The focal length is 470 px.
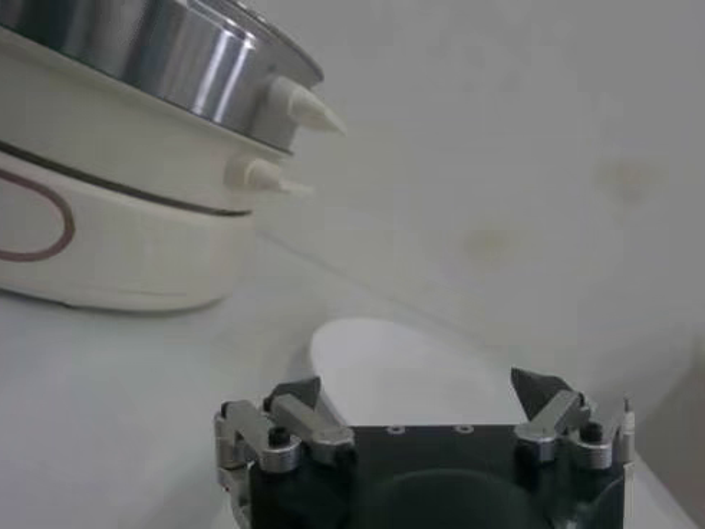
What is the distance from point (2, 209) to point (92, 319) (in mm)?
86

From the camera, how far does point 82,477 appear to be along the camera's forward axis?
216mm

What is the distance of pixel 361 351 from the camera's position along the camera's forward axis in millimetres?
442

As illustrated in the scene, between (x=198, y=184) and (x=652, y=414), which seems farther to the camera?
(x=652, y=414)

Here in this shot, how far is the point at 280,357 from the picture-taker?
39.9cm

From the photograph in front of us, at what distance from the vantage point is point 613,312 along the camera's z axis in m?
0.695

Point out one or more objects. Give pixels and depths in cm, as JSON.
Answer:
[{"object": "plate", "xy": [394, 367], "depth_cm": 45.6}]

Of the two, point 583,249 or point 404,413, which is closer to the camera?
point 404,413

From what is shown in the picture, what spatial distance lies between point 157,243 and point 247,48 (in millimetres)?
143

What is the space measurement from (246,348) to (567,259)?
51.8cm

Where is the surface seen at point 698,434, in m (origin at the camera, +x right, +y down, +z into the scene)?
(0.559, 0.275, 0.703)

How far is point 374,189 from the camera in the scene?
71.4 centimetres

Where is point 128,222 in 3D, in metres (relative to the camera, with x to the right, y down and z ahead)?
(-0.143, -0.027, 0.318)

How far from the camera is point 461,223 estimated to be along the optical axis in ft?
2.315

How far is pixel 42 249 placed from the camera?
0.305 meters

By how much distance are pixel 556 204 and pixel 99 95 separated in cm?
60.1

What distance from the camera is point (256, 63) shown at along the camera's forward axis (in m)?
0.324

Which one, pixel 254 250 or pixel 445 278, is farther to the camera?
pixel 445 278
